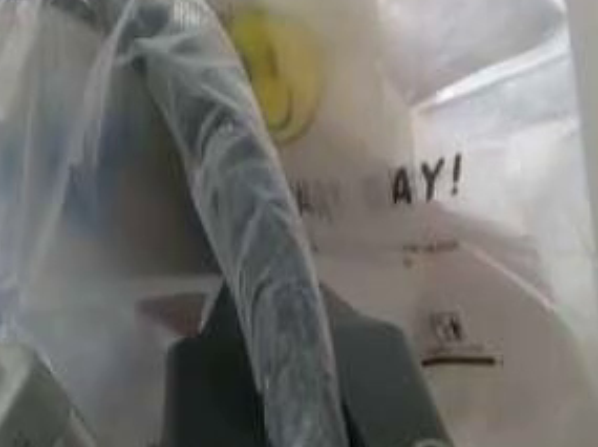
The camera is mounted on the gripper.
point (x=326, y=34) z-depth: 0.343 m
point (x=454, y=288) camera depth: 0.344 m
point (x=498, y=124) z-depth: 0.328 m
